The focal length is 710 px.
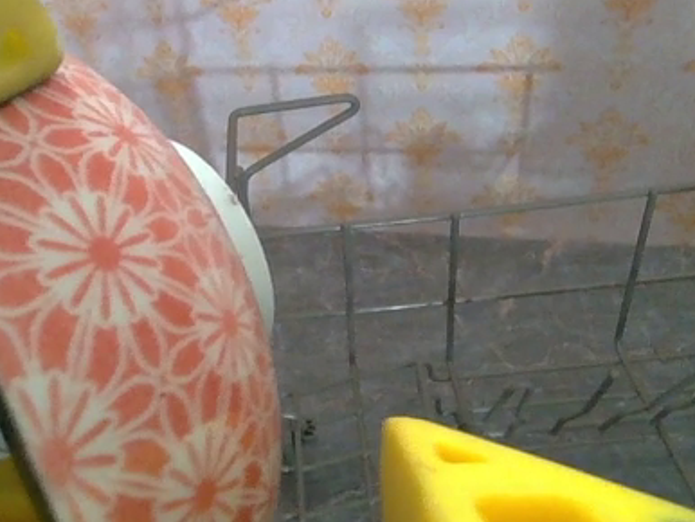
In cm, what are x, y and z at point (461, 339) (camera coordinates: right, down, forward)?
(8.4, 5.8, 55.1)

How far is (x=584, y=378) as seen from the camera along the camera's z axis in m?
0.52

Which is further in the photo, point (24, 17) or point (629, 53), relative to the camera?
point (629, 53)

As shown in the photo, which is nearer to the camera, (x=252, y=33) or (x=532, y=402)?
(x=532, y=402)

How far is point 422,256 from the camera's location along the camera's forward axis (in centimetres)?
62.3

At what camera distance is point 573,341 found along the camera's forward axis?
545mm

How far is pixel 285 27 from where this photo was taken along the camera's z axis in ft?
1.77

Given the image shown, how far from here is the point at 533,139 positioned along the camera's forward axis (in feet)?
1.89

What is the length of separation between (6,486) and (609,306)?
21.60 inches

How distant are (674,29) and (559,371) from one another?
25.3 centimetres

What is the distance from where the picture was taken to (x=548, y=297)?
0.58 metres

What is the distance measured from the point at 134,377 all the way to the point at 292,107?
21.23 inches

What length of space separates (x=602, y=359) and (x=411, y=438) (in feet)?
1.57

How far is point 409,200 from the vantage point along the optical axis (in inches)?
24.89

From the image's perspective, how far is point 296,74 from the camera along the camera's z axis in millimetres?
565

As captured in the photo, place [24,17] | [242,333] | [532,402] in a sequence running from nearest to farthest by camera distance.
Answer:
[24,17], [242,333], [532,402]

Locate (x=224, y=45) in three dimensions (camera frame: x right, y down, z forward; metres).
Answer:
(-0.101, -0.176, 0.557)

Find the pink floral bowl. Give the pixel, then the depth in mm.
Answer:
[134, 357], 66 mm
